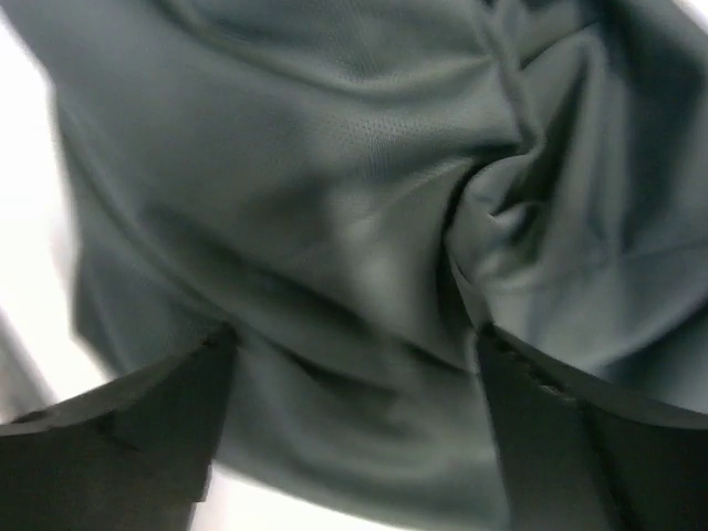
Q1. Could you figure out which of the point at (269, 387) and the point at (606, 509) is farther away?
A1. The point at (269, 387).

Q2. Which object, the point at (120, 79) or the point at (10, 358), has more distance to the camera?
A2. The point at (10, 358).

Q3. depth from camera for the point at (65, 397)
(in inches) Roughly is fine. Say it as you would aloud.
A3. Six inches.

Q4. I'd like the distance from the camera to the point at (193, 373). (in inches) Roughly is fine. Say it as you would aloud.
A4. Four inches.

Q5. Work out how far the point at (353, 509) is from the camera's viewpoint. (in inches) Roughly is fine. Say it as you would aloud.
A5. Seven inches.

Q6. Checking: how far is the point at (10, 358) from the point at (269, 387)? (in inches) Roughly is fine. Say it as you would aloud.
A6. Four inches.

